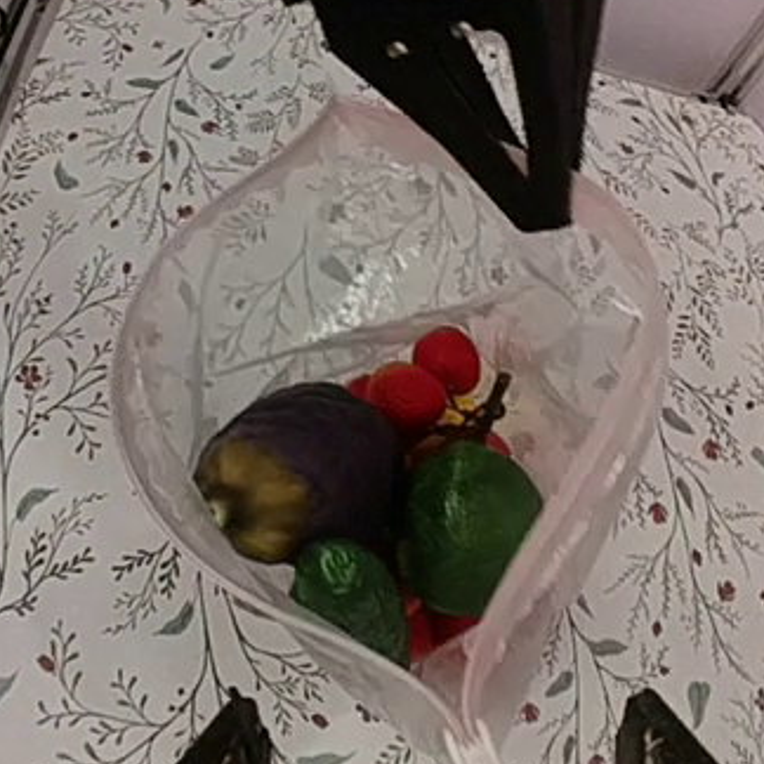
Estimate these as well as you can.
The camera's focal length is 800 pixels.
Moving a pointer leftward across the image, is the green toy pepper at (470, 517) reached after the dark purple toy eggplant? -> No.
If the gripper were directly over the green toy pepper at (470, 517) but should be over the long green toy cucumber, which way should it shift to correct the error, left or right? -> Left.
